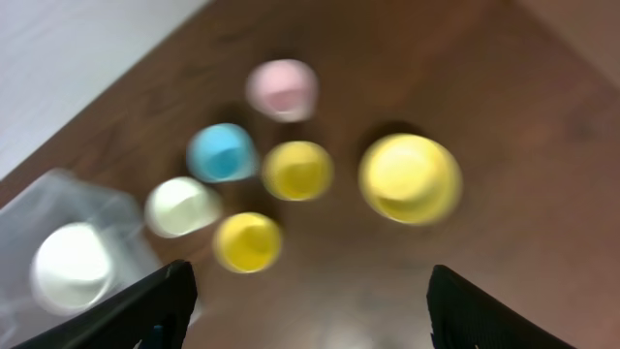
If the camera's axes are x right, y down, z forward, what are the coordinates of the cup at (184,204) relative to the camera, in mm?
(-179, 45, 459)
